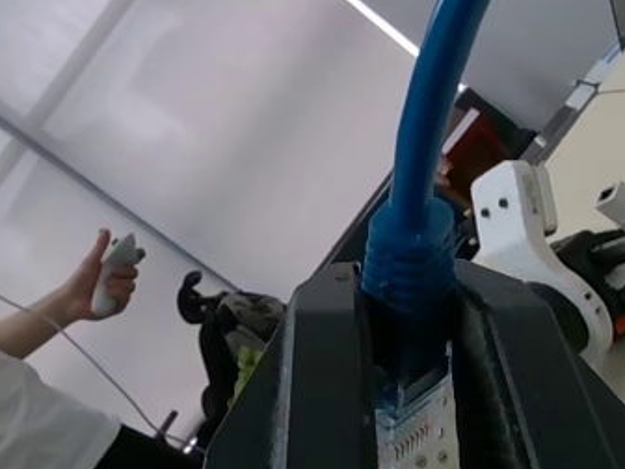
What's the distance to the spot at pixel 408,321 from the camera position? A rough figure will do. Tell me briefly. Looks like 89 millimetres.
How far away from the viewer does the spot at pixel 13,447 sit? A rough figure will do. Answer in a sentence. That's 884 millimetres.
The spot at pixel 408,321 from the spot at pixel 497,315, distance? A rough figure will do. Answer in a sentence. They're about 14 millimetres apart.
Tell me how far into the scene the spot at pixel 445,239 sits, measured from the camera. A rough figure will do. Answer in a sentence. The depth is 87 millimetres.
